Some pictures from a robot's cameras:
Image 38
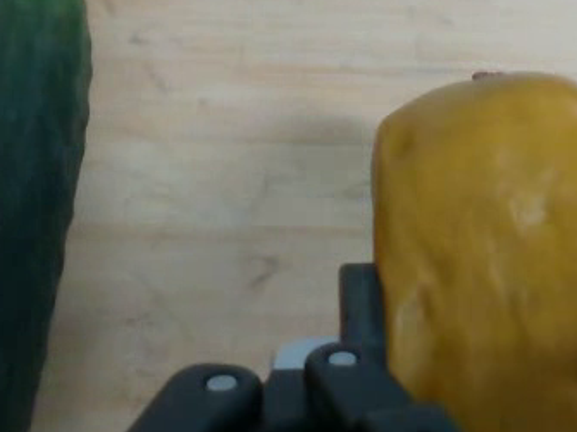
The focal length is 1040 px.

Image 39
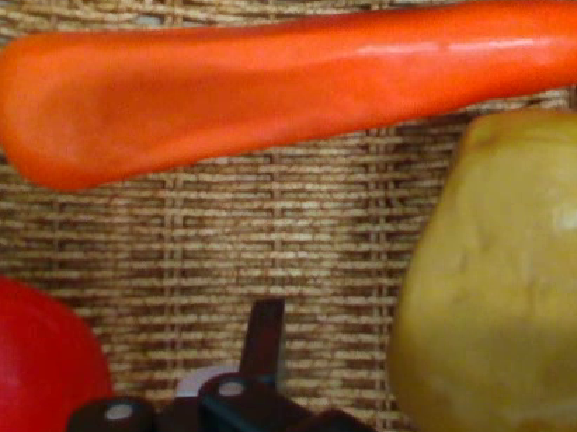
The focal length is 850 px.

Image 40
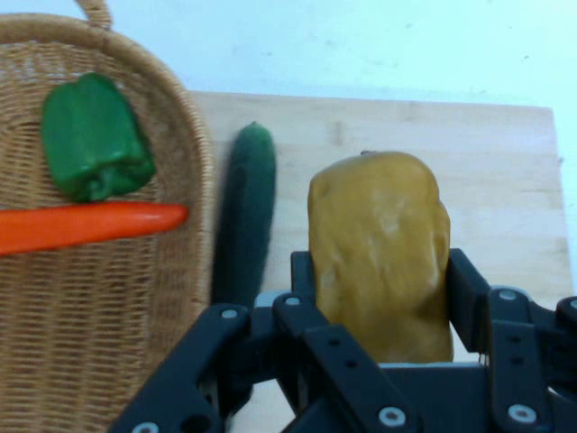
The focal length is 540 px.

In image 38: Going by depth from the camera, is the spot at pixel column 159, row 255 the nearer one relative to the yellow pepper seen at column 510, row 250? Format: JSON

{"value": false}

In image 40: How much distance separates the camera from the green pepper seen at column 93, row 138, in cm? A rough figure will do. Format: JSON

{"value_cm": 37}

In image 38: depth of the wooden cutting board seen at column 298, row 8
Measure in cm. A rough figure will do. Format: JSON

{"value_cm": 31}

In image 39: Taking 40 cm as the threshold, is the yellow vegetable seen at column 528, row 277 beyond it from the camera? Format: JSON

{"value": false}

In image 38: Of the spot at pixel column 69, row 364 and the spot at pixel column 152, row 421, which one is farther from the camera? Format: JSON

{"value": "spot at pixel column 69, row 364"}

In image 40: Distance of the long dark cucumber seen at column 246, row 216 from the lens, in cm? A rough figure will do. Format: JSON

{"value_cm": 40}

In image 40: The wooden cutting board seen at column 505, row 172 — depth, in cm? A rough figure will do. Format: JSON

{"value_cm": 46}

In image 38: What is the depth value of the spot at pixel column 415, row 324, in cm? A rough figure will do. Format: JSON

{"value_cm": 18}

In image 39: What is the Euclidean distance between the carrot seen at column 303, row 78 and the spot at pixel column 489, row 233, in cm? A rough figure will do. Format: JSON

{"value_cm": 6}

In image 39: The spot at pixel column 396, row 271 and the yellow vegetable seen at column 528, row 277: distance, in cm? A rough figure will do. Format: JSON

{"value_cm": 6}

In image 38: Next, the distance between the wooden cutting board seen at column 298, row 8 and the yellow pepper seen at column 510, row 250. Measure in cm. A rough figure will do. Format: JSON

{"value_cm": 15}

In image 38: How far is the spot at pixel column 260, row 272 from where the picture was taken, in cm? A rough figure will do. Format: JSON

{"value_cm": 29}

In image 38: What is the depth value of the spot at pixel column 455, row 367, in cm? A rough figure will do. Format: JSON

{"value_cm": 17}

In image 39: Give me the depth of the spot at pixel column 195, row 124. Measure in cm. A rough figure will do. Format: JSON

{"value_cm": 22}

